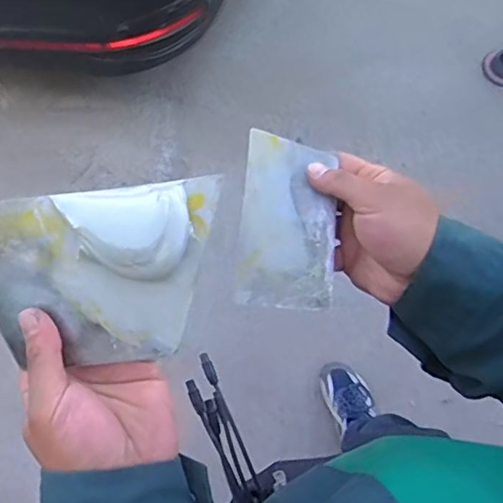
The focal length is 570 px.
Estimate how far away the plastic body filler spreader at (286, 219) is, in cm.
44.8
